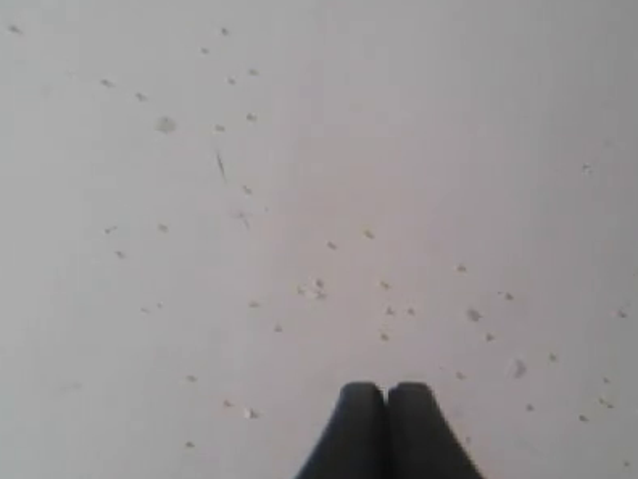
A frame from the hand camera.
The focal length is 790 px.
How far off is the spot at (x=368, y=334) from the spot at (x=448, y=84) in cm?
7.7 cm
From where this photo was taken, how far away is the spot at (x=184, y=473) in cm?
24.4 cm
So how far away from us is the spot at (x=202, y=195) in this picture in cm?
22.7 cm
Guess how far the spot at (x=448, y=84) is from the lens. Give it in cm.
22.1 cm
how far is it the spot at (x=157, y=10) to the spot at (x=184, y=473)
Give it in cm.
13.4 cm
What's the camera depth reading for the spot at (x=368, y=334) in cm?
23.6 cm
